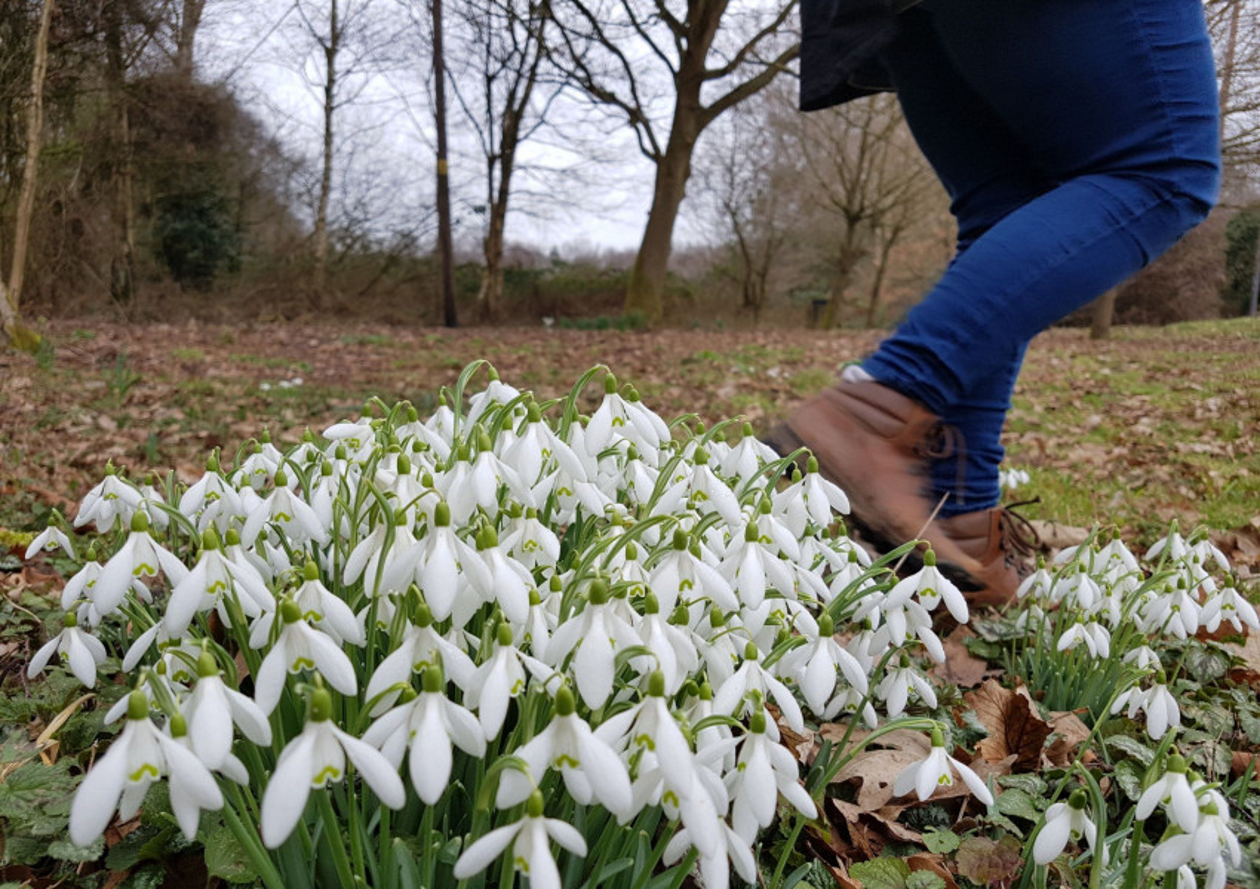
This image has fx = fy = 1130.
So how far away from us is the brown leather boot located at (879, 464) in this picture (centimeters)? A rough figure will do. That's 112 cm.
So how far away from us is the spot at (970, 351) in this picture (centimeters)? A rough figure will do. That's 110 cm.
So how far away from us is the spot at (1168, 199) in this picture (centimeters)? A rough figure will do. That's 106 cm.
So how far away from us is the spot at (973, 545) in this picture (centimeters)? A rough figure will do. That's 120 cm.
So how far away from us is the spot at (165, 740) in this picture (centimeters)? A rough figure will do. That's 52 cm.
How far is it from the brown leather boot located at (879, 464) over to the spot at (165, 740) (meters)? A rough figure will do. About 0.76 m.
